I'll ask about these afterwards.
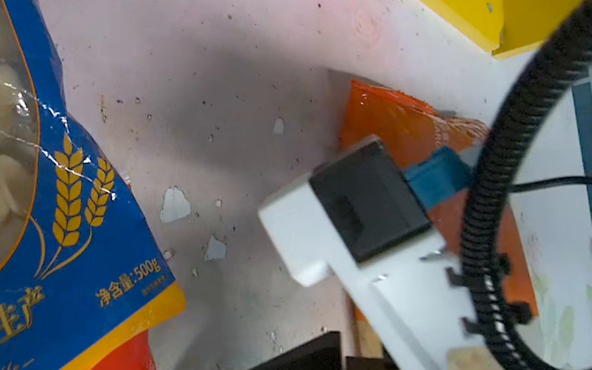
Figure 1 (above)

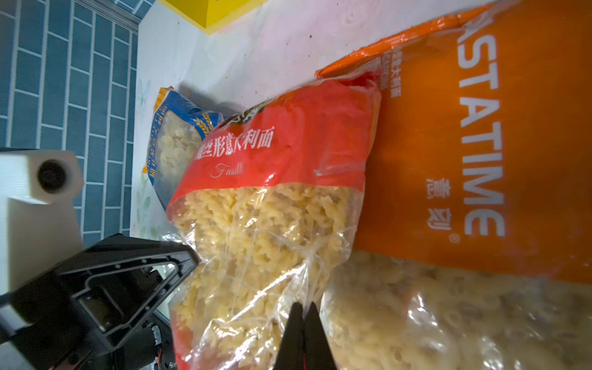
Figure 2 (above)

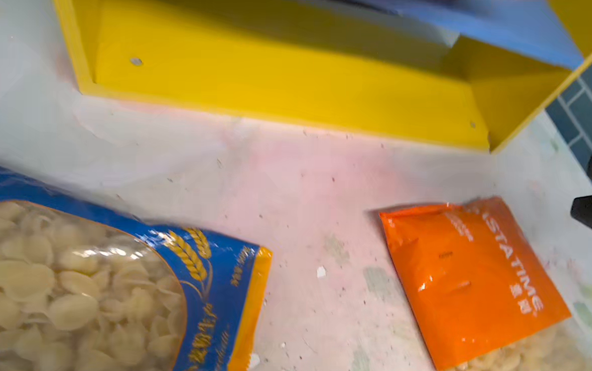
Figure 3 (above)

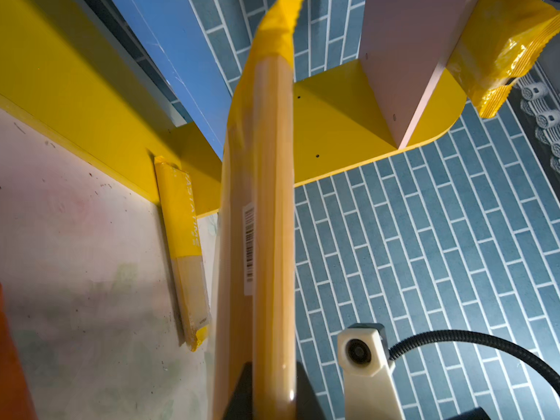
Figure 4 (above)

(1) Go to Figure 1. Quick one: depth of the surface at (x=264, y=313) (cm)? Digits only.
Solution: 29.9
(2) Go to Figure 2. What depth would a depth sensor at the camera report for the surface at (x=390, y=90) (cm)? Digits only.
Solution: 13.6
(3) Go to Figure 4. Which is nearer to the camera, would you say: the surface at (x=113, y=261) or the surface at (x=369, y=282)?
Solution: surface at (x=113, y=261)
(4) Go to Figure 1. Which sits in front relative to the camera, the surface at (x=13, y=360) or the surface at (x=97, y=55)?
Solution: surface at (x=13, y=360)
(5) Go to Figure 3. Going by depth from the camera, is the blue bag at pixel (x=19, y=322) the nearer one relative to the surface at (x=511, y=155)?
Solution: Yes.
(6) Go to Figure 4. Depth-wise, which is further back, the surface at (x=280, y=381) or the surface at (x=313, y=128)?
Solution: surface at (x=313, y=128)
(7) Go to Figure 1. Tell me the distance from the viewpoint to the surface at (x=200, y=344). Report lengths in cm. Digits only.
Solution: 25.8
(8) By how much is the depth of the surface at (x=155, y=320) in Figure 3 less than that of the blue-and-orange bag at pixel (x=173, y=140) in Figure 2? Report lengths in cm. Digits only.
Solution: 11.5
